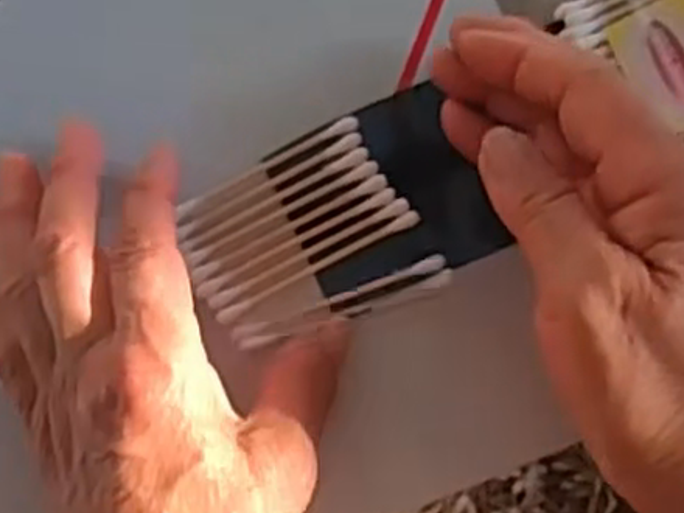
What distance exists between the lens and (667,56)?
0.34 meters

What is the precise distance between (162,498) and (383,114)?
0.465 ft

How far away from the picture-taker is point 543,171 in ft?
0.97

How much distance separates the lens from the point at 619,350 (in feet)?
0.89

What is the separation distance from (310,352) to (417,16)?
0.12 m

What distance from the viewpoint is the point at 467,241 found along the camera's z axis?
348 mm

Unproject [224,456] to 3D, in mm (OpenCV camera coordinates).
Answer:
(-33, 55, 301)

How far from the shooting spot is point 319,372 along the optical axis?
1.095 ft

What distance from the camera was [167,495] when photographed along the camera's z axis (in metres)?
0.29

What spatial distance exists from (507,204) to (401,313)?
0.219 feet

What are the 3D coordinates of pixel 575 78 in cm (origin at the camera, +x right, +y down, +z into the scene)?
(6.3, -4.8, 29.4)

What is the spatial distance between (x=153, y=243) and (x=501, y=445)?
127 millimetres

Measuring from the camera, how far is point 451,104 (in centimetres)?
34.4

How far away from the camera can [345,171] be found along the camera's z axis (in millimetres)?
353

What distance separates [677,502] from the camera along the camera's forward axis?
27.6 centimetres

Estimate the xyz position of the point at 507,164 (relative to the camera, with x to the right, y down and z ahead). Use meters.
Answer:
(0.045, -0.025, 0.300)
